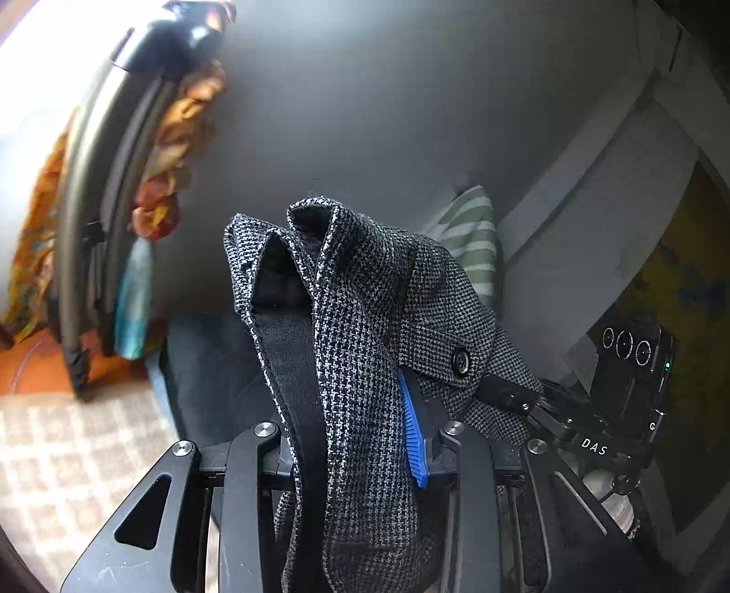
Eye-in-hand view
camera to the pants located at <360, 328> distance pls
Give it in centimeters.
9.8

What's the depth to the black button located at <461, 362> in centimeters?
14.9

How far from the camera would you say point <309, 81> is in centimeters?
16.9

